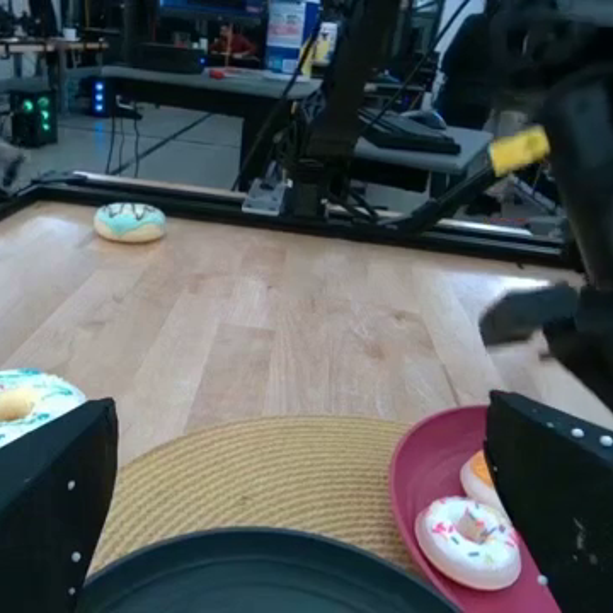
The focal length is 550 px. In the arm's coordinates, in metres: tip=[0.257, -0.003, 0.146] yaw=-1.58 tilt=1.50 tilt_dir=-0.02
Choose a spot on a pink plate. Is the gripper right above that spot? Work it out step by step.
Pink plate: pixel (440, 443)
Going straight down, the gripper lands: below the picture
Error right in the picture: about 0.126 m
Error up in the picture: about 0.188 m
Picture right, in the arm's axes = (cos(yaw), sin(yaw)) = (cos(-1.58), sin(-1.58)) = (-0.009, -1.000)
Picture up, in the arm's axes = (-sin(yaw), cos(yaw)) = (1.000, -0.009)
Move = error right * picture right + error up * picture up = 0.126 * (-0.009, -1.000) + 0.188 * (1.000, -0.009) = (0.187, -0.128) m
Target = tip + move = (0.257, -0.003) + (0.187, -0.128) = (0.444, -0.131) m
Length of the move = sqrt(0.187^2 + (-0.128)^2) = 0.227 m
Lined up (within 0.02 m)? 0.227 >= 0.02, so no
